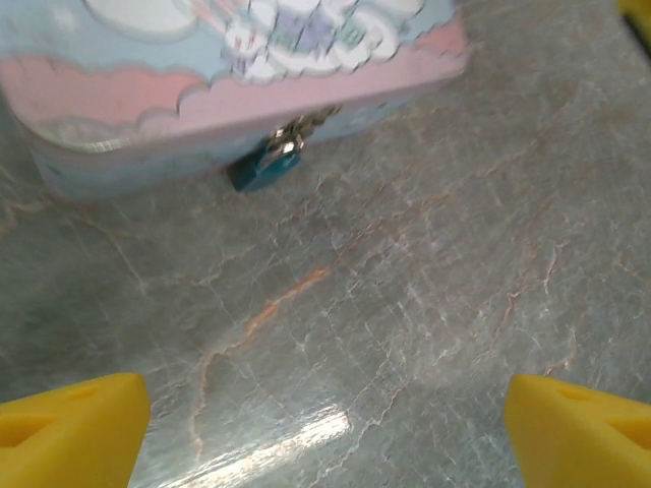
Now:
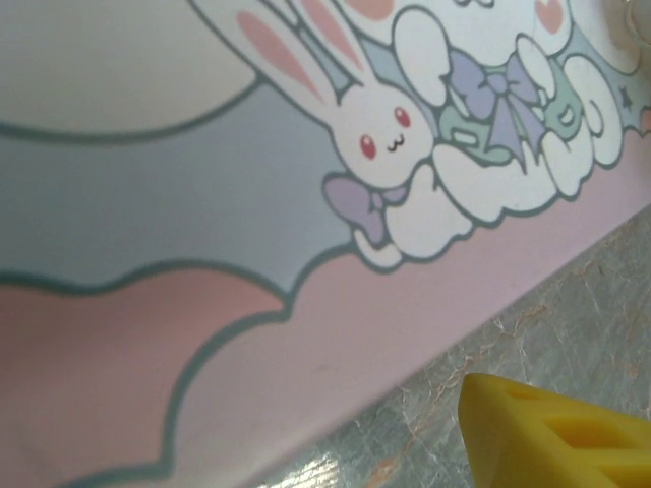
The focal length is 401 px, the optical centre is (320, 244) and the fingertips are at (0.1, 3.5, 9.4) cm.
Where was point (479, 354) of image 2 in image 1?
[391, 217]
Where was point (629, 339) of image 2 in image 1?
[530, 228]
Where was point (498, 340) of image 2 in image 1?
[407, 211]
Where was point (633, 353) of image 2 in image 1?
[533, 239]
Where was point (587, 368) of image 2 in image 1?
[487, 242]
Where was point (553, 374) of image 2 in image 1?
[455, 240]
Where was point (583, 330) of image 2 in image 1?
[484, 216]
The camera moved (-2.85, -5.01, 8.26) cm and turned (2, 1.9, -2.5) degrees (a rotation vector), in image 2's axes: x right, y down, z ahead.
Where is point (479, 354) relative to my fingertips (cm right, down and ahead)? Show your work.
Same point in image 1: (391, 217)
Lens distortion: small
Corrected for the turn = (391, 217) rotated by (-2, -1.9, 2.5) degrees = (378, 234)
Disparity in y = 234 − 354 = -120 px
Pixels from centre = 234 − 244 = -10 px
Depth = (focal length × move down − pixels from centre × move ahead) ÷ disparity = (401 × (-5.01) − (-10) × 8.26) ÷ (-120) = (-2009.01 − (-82.6)) ÷ (-120) = -1926.41 ÷ (-120) = 16.1 cm
Right of the camera = (x − centre x) × depth ÷ focal length = (479 − 320) × 16.1 ÷ 401 = 6.4 cm
Down from the camera = (y − centre y) × depth ÷ focal length = (354 − 244) × 16.1 ÷ 401 = 4.4 cm
From the fingertips = (right, down, depth) − fingertips = (6.4, 4.4, 16.1) − (0.1, 3.5, 9.4) = (6.3, 0.9, 6.7) cm
Would the fingertips close on that exact spot? no
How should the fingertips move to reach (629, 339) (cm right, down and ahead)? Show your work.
Same point in image 1: (530, 228)
Lens distortion: small
Corrected for the turn = (530, 228) rotated by (-2, -1.9, 2.5) degrees = (513, 251)
Disparity in x = 513 − 629 = -116 px
Pixels from centre = 513 − 320 = 193 px
Depth = (focal length × move right − pixels from centre × move ahead) ÷ disparity = (401 × (-2.85) − 193 × 8.26) ÷ (-116) = (-1142.85 − 1594.18) ÷ (-116) = -2737.03 ÷ (-116) = 23.6 cm
Right of the camera ≈ 18.4 cm
Down from the camera ≈ 5.6 cm
From the fingertips = (right, down, depth) − fingertips = (18.4, 5.6, 23.6) − (0.1, 3.5, 9.4) = (18.3, 2.1, 14.2) cm
Would the fingertips close on that exact spot? no
